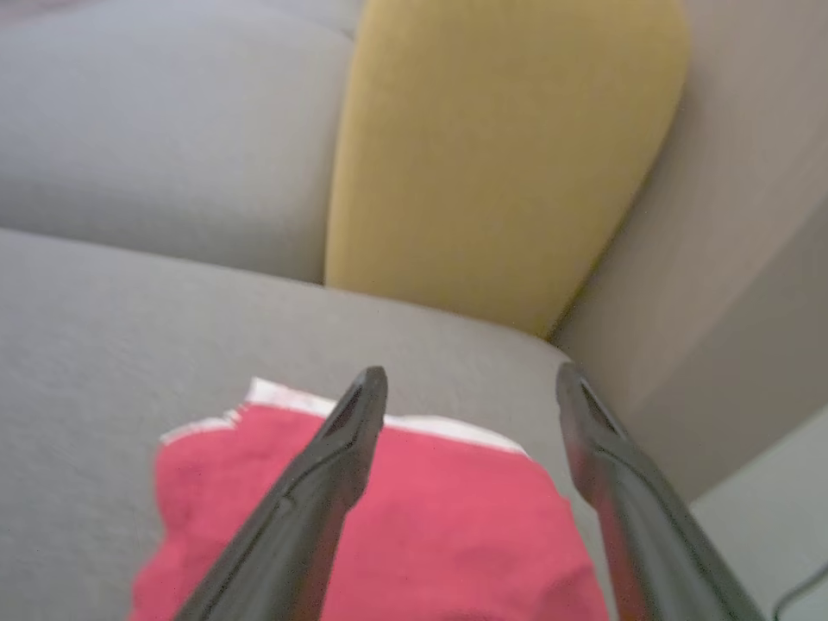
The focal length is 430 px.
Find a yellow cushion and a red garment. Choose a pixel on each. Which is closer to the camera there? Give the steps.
Yellow cushion: pixel (511, 97), depth ≈ 35.1 cm
Red garment: pixel (461, 548), depth ≈ 17.1 cm
Comparison: 17.1 < 35.1
Answer: red garment
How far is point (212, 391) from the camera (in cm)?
26.6
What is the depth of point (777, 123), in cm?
32.5
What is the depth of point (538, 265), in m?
0.465
